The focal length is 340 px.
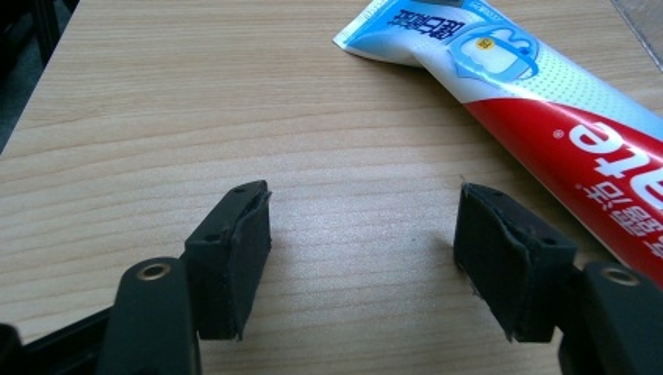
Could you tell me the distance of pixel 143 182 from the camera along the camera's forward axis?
119mm

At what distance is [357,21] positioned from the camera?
0.156 metres

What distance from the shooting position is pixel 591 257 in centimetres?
9.9

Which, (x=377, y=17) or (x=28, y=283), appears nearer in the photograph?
(x=28, y=283)

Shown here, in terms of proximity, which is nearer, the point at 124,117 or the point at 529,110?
the point at 529,110

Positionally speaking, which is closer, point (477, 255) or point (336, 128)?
point (477, 255)

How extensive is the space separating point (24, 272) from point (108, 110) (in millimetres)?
66

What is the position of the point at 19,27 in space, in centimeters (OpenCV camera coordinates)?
(-94.4, -48.6, 102.3)

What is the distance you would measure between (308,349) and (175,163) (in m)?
0.079

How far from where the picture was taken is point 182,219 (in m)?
0.112

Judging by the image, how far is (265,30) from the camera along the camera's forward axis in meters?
0.162

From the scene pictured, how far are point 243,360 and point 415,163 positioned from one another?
0.277 feet

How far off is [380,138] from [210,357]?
3.57 inches

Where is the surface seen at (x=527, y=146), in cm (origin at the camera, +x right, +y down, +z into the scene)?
(5.7, -1.2, 9.9)

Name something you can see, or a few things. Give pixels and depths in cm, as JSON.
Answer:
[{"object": "tube", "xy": [546, 117], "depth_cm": 9.5}]

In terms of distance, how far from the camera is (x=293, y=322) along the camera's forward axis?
0.316 ft

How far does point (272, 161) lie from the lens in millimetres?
124

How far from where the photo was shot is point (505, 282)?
0.071m
